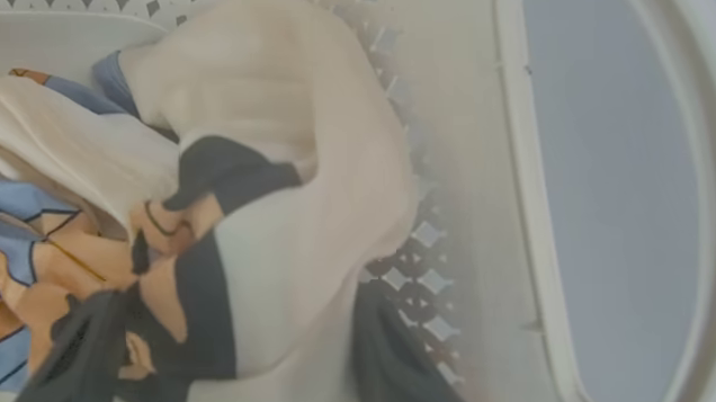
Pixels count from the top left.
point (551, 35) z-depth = 31.8 centimetres.
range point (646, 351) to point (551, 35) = 18.3 centimetres.
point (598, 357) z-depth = 32.6 centimetres.
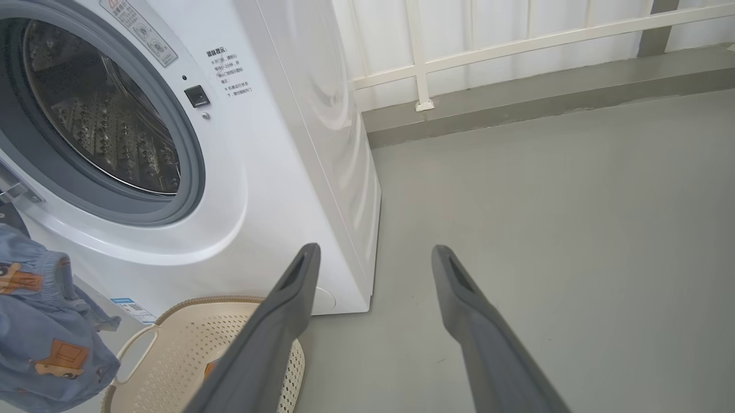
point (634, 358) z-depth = 37.0 centimetres.
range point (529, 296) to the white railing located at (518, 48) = 85.4 centimetres.
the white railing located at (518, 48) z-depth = 94.1 centimetres.
